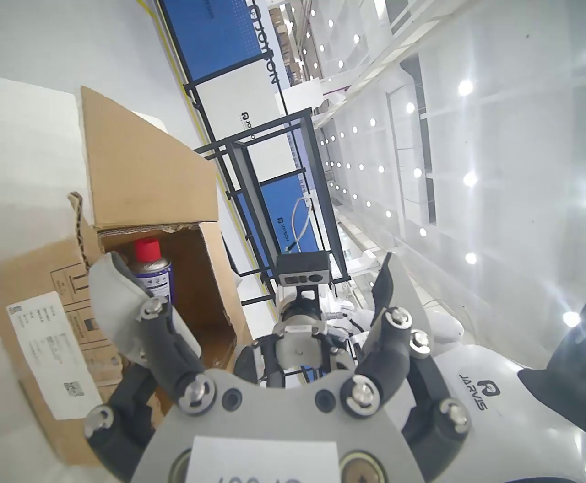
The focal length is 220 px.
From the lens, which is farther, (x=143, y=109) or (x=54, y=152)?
(x=143, y=109)

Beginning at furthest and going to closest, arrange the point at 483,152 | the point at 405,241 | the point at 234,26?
the point at 405,241, the point at 483,152, the point at 234,26

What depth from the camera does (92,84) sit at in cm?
119.6

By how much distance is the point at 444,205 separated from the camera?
14.955 feet

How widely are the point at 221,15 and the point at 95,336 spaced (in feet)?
11.37

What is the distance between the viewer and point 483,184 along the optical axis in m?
3.67

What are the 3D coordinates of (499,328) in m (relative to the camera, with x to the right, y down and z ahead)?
(4.465, 1.683, 4.143)

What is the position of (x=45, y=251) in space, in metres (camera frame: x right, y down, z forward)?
(-0.209, 0.006, 0.181)

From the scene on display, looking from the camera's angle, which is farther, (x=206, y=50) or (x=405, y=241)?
(x=405, y=241)

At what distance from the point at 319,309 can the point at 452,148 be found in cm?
519.0

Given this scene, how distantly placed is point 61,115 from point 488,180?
17.030 feet

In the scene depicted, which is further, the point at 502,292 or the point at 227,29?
the point at 502,292

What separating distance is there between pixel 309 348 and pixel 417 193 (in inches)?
233.22

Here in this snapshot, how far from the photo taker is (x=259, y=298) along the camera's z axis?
1173 mm

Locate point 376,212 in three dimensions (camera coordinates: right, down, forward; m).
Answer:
(2.889, -0.987, 6.523)

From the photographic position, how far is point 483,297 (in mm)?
4354

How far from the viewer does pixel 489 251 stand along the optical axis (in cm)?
395.9

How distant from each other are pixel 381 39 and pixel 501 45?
2.18 meters

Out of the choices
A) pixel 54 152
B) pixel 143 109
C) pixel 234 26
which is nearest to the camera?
pixel 54 152

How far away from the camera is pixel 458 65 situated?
326.8 centimetres

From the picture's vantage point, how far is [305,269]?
259 mm

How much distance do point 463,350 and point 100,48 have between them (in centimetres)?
238.8

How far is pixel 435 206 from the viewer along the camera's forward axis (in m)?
4.79
